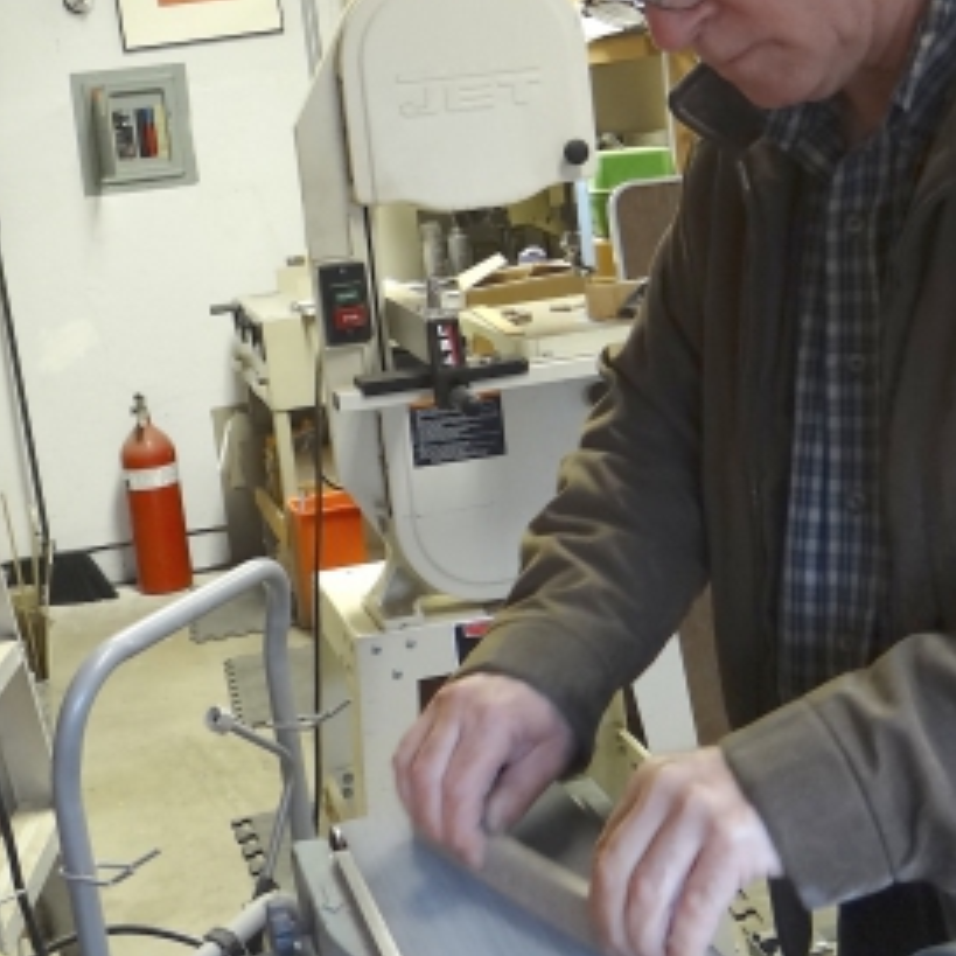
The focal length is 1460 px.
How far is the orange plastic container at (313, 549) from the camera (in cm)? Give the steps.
Endpoints: (290, 498), (308, 625)
Physical span: about 34.0 cm
Apparent span = sqrt((308 - 290)^2 + (625 - 498)^2) = 128 px
Distance from the camera = focal length * physical span / apparent span = 1460 * 34.0 / 128 = 387.8 cm
